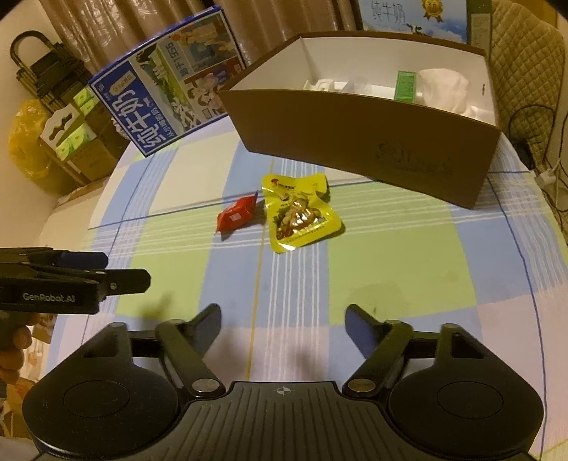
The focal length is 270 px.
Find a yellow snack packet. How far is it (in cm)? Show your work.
Location: (300, 218)
Opposite edges: (267, 214), (328, 205)
Size in pixels = sqrt((328 - 267)^2 + (214 - 205)^2) = 62 px
Physical size ≈ 7.3 cm
Distance from the camera = focal length * physical size / size in pixels = 270 * 7.3 / 62 = 31.8 cm
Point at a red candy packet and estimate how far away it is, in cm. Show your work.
Location: (237, 215)
Opposite edges: (216, 228), (256, 202)
Size in pixels = sqrt((256 - 216)^2 + (228 - 202)^2) = 48 px
Physical size ≈ 5.9 cm
Distance from the camera = focal length * physical size / size in pixels = 270 * 5.9 / 48 = 33.2 cm
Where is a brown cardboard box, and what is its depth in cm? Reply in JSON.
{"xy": [425, 149], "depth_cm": 22.7}
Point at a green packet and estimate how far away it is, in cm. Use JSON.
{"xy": [83, 135], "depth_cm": 87.7}
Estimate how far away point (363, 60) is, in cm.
38.1
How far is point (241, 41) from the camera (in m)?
1.174
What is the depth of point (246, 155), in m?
0.405
